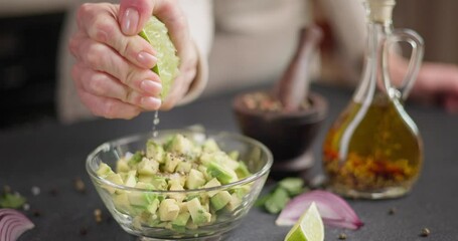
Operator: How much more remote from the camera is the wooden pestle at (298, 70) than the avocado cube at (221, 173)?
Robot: 6.3 inches
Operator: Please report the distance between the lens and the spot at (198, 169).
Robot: 29.0 inches
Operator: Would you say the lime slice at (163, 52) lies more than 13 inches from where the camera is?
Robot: yes
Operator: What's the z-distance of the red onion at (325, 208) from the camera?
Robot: 30.5 inches
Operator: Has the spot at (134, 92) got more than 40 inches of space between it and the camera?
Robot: no
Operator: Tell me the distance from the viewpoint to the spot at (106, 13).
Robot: 29.5 inches
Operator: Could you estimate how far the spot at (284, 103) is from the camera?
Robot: 33.9 inches
